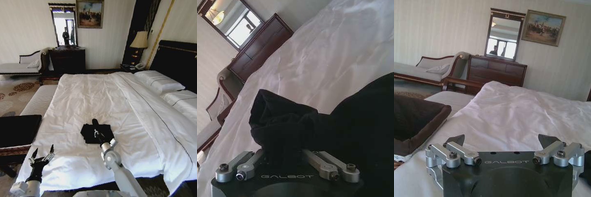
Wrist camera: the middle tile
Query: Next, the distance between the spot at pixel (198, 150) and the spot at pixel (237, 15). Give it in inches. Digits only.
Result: 99.4
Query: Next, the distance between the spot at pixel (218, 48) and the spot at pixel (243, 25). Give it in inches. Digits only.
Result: 25.1
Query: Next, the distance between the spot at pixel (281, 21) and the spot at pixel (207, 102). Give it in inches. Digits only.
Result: 87.9
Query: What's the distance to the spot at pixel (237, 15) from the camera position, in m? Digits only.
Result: 3.171
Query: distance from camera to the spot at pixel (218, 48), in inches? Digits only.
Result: 133.0
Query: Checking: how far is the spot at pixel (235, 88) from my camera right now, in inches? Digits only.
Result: 125.3
